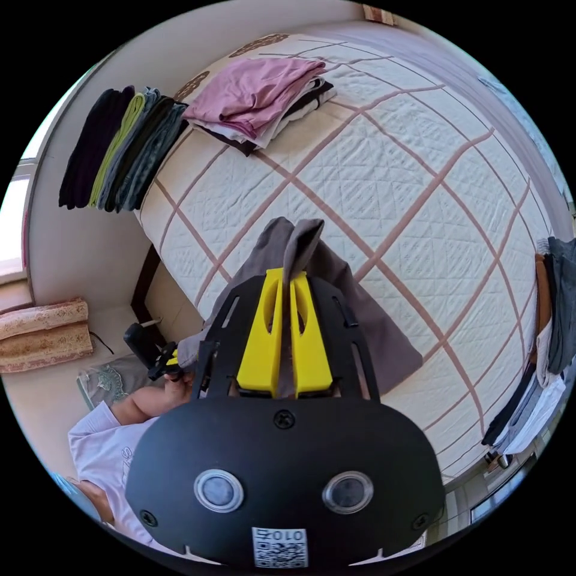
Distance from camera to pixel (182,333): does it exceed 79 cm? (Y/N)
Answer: Y.
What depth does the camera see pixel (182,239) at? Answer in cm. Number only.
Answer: 28.6
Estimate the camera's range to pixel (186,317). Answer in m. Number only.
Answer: 1.067
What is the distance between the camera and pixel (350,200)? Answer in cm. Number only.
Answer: 20.3
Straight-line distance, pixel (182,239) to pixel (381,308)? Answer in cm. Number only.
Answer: 36.5
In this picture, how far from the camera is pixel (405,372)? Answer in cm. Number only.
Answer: 19.2
